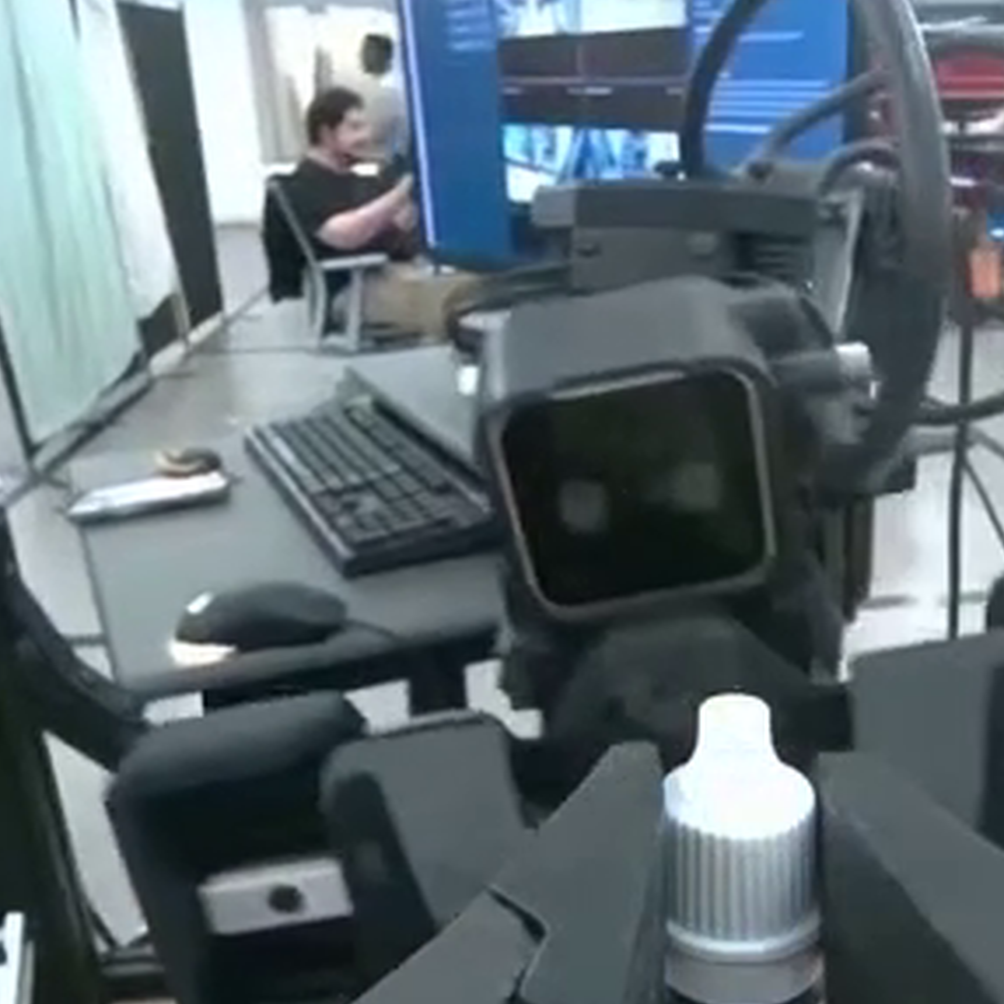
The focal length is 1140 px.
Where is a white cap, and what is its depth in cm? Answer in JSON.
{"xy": [736, 795], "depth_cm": 9.9}
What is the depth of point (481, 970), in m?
0.065
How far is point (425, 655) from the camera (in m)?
0.882
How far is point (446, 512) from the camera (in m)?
1.007
